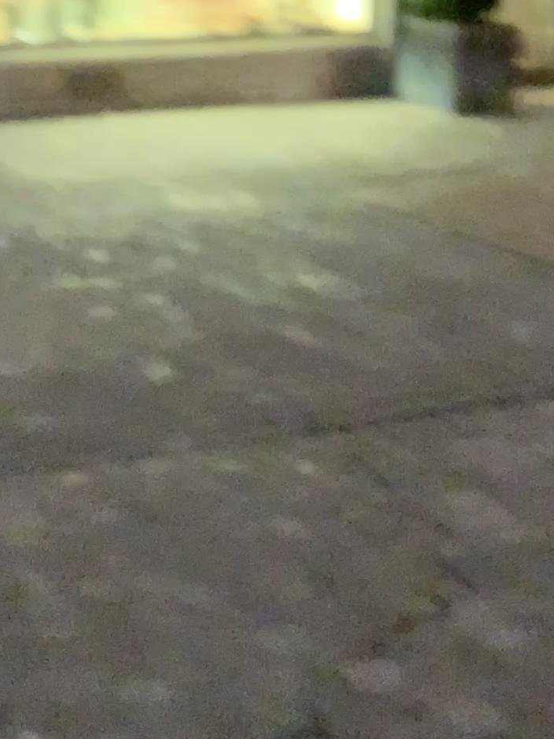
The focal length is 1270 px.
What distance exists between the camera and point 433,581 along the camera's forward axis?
264cm

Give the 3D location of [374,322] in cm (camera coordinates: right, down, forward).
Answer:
(33, -16, 428)

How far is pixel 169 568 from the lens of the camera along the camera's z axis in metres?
2.66

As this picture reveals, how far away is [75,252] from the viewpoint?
4.94 m

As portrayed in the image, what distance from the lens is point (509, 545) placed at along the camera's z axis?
2.80 metres

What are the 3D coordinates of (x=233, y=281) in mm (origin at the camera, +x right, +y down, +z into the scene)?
(-158, -322, 4666)

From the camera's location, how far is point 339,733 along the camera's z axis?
2.13 meters

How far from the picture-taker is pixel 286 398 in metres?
3.61

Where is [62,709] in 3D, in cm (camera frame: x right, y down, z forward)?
(-36, 58, 218)

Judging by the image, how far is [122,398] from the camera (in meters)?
3.57

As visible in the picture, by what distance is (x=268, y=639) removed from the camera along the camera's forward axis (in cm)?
240

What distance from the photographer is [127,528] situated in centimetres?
283
